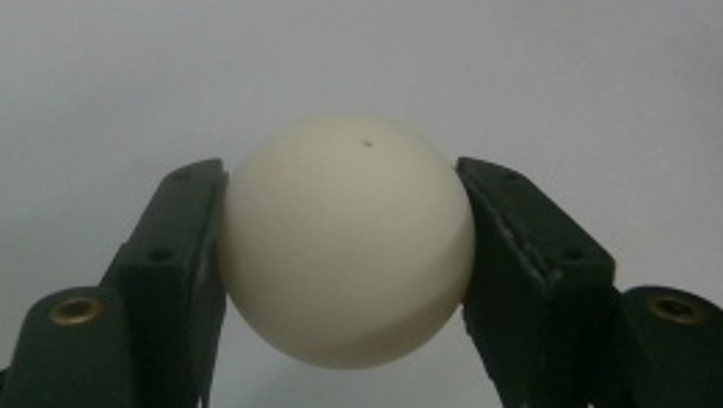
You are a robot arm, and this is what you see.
Query: Tell me the distance from the viewpoint to the small white ball at (x=346, y=241). Tell me briefly.
Result: It's about 2.7 in away.
Query: Tell me the distance from the viewpoint to the spot at (x=509, y=216). Tell me briefly.
Result: It's about 2.8 in away.
Query: Tell me the distance from the viewpoint to the spot at (x=67, y=235). Tell me briefly.
Result: It's about 6.4 in away.
